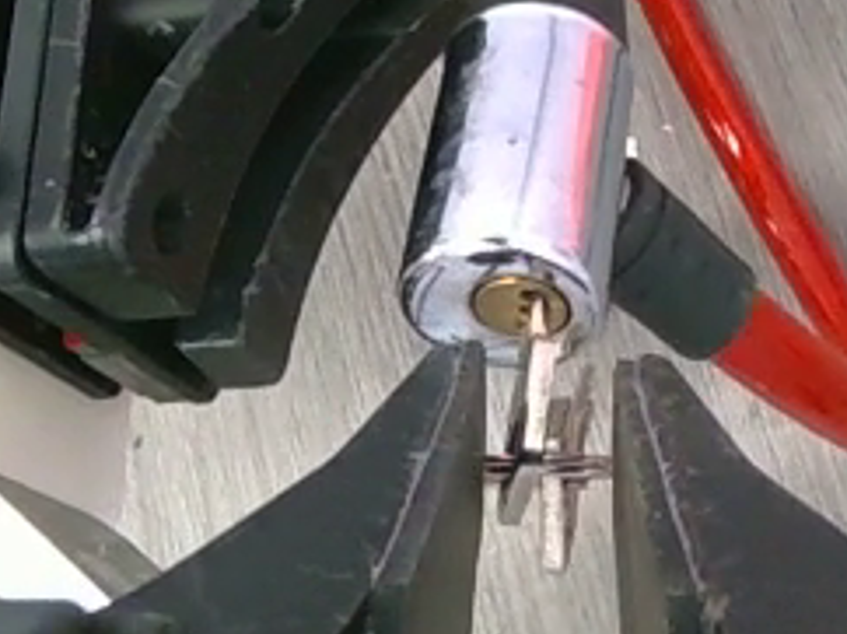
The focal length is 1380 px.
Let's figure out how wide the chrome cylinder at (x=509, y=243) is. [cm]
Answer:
~2.3 centimeters.
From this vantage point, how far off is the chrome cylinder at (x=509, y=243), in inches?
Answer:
~6.0 inches.
